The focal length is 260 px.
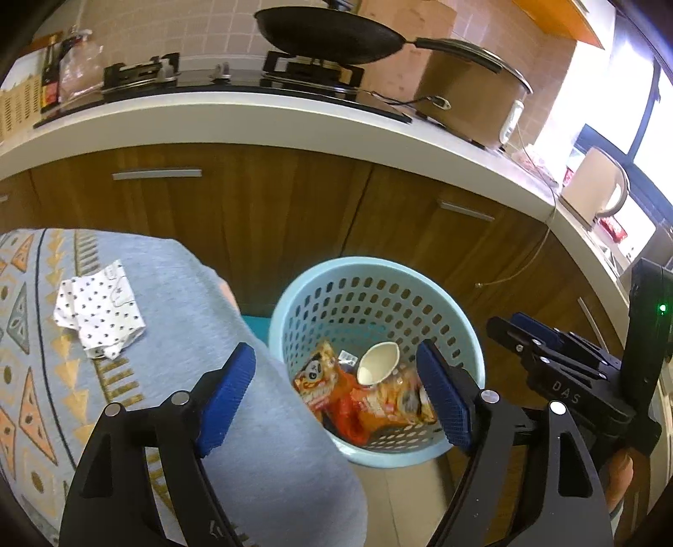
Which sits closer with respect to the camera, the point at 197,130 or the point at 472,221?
the point at 197,130

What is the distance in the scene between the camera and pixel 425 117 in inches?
20.04

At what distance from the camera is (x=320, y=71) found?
0.422 meters

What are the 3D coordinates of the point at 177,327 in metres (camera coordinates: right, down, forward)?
(-0.124, 0.037, 0.171)

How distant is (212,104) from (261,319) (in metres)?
0.432

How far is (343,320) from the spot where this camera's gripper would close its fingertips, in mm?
308

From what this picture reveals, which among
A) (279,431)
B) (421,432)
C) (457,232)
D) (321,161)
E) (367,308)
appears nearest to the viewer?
(279,431)

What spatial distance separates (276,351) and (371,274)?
0.613 feet

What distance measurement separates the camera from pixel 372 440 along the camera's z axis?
0.314m

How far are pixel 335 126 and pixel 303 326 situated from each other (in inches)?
10.67

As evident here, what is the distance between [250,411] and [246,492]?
0.059m

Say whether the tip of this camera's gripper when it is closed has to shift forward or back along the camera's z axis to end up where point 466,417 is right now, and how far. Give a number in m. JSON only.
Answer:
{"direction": "back", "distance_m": 0.067}

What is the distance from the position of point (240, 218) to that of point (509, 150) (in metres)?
0.884

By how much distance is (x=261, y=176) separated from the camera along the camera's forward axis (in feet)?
1.030

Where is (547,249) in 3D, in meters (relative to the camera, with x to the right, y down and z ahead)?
(0.482, -0.068, 0.448)

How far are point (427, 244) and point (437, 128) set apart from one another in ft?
0.838

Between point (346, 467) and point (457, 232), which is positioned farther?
point (457, 232)

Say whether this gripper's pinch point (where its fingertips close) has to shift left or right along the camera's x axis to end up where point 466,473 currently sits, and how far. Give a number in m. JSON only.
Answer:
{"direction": "right", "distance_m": 0.032}

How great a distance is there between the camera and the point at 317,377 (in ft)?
1.166

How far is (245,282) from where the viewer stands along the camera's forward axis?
471 mm

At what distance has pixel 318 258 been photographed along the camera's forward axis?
0.456 m

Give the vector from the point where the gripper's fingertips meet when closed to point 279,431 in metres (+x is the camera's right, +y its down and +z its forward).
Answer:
(-0.039, 0.068, 0.021)

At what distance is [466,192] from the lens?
1.251 ft

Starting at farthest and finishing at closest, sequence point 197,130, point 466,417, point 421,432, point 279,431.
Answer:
point 421,432 → point 197,130 → point 279,431 → point 466,417

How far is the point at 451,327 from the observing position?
34.8 centimetres

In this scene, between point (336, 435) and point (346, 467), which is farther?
point (336, 435)

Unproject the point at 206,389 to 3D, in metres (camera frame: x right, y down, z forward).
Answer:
(-0.044, 0.037, 0.074)
